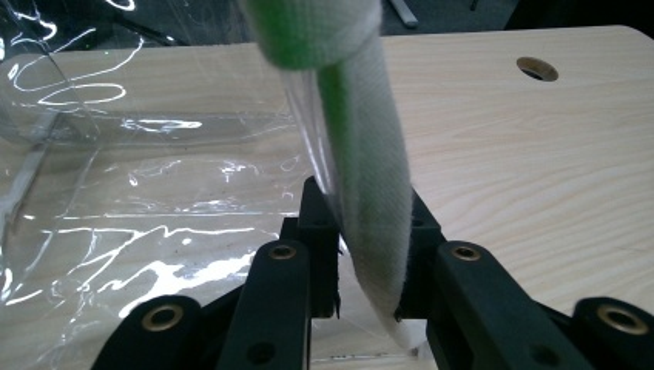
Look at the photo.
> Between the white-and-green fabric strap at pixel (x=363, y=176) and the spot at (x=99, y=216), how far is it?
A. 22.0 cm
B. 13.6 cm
A. 22.0 cm
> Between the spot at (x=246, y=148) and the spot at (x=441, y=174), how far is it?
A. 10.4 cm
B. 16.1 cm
B. 16.1 cm
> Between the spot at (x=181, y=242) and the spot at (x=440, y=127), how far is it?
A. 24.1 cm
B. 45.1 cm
A. 24.1 cm
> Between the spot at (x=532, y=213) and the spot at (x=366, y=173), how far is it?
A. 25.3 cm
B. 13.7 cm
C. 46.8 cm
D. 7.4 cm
A. 25.3 cm
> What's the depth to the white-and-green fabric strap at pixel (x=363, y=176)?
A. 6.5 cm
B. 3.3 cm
A. 6.5 cm
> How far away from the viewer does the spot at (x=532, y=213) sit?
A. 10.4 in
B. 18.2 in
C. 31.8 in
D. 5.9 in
A. 10.4 in
